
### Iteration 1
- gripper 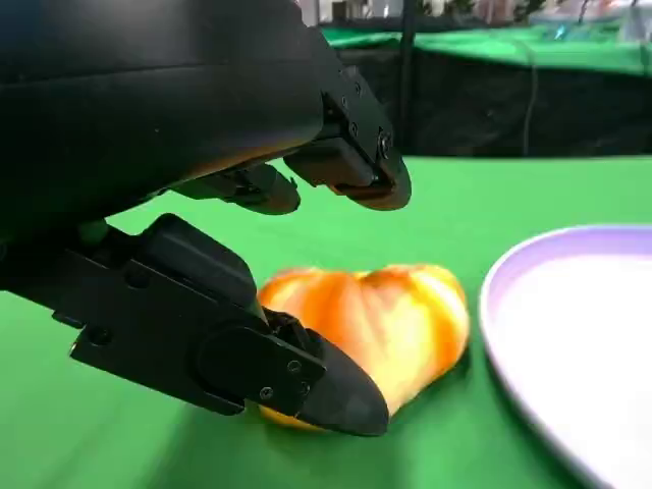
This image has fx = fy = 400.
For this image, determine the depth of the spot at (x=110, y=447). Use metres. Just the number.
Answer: 0.151

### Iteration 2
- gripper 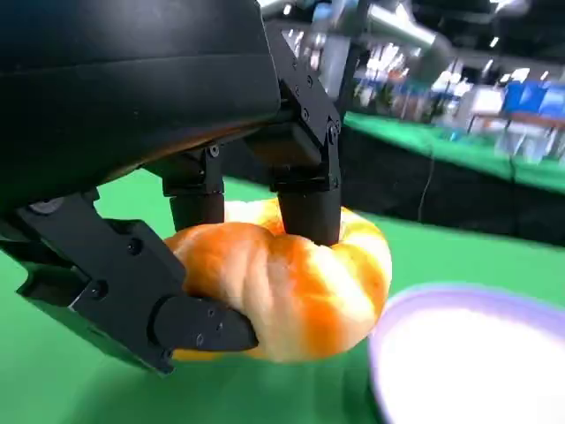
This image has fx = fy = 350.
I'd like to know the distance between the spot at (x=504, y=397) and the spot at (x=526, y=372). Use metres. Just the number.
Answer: 0.036
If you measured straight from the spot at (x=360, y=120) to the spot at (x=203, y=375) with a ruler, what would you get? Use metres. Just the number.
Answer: 0.726

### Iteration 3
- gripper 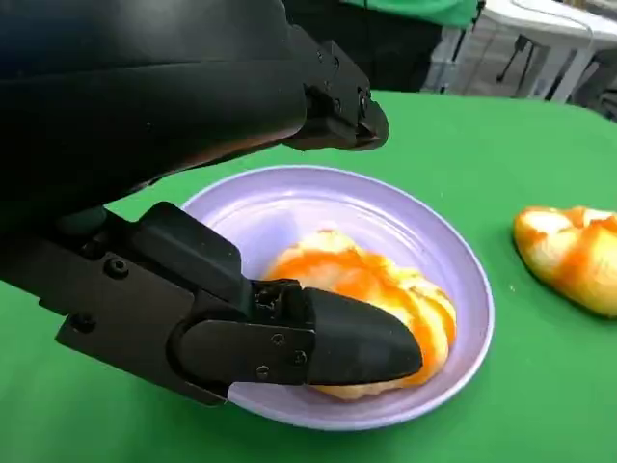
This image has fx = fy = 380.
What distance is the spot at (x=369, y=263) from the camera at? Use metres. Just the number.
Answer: 0.219
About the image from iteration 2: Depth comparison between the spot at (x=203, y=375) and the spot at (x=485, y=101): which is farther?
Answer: spot at (x=485, y=101)
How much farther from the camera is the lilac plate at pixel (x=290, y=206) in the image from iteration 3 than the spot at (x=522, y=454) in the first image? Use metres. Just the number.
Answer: 0.142
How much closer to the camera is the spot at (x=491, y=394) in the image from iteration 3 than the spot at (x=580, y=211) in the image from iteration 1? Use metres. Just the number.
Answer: 0.118
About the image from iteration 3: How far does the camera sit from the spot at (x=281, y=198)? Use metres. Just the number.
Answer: 0.286
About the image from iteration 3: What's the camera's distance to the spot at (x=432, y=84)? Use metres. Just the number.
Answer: 0.928
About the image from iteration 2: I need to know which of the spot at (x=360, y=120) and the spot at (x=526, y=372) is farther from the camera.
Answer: spot at (x=360, y=120)
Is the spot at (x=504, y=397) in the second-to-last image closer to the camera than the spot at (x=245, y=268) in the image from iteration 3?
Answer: yes
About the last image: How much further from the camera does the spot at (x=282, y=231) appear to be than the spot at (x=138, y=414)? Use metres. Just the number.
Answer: 0.100
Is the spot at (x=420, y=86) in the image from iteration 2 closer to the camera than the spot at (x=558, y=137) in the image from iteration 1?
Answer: no
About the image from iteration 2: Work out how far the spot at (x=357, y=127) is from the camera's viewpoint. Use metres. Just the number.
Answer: 0.786
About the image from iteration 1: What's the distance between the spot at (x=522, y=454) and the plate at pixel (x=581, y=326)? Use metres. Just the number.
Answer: 0.082
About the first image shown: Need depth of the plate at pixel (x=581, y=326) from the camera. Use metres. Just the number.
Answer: 0.193
